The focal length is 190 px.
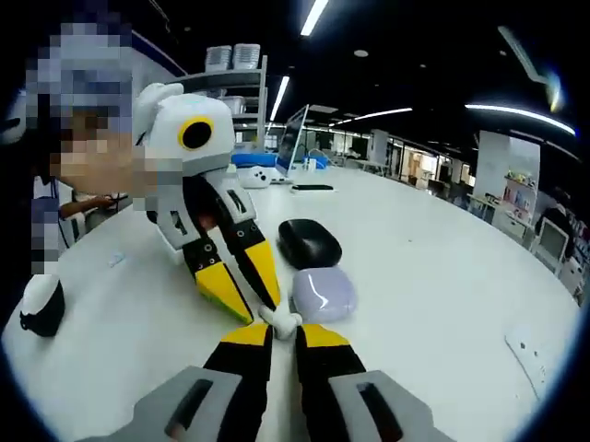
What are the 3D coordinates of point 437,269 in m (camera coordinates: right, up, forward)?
(0.190, -0.046, 0.190)

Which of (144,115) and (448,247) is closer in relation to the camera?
(144,115)

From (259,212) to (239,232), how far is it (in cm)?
20.0

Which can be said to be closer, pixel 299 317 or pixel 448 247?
pixel 299 317

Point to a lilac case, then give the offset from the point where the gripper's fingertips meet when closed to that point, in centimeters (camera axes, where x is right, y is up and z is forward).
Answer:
[323,294], offset (1.3, 1.3, 0.1)

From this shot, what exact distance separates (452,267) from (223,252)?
298 mm

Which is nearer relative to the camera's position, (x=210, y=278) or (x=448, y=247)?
(x=210, y=278)

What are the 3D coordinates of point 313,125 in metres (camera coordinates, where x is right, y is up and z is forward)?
(0.795, 3.246, 5.180)

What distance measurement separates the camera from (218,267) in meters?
0.128

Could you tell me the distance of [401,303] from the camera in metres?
0.144

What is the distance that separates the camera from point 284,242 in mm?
213

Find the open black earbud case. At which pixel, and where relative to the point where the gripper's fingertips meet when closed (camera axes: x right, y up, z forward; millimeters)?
(311, 244), offset (12, 45, 61)

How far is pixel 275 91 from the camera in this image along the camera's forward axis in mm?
3890

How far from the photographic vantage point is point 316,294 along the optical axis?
129 mm

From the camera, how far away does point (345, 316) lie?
0.131m

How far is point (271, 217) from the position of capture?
0.315 meters

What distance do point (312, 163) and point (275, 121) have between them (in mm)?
5134

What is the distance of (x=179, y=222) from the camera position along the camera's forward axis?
0.416 ft

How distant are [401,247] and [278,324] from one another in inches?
8.34
